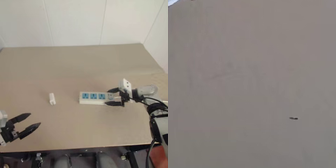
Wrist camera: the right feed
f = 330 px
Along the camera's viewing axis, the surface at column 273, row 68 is 0.216 metres out.
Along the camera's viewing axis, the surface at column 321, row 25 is 0.253 metres out.
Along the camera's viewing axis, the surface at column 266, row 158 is 0.178 metres out.
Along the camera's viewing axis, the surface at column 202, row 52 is 0.210 metres out.
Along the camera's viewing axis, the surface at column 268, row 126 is 0.190 metres out.
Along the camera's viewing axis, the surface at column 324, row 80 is 0.221 metres out.
